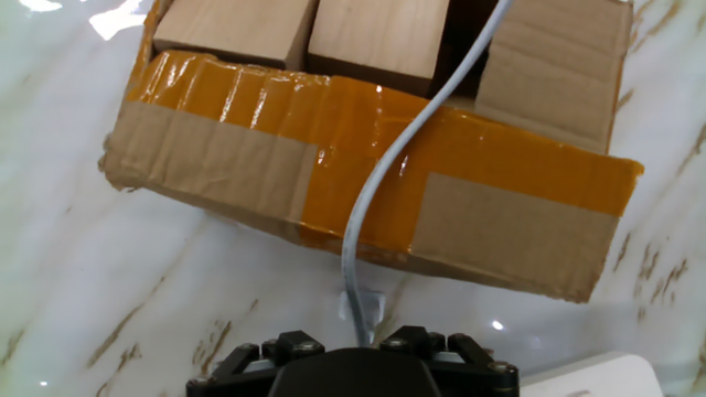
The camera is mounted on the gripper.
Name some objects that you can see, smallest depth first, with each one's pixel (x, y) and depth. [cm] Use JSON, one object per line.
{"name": "cardboard box", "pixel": [289, 156], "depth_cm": 20.0}
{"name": "wooden block", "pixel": [273, 33], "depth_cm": 21.8}
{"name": "wooden block", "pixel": [395, 44], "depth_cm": 23.2}

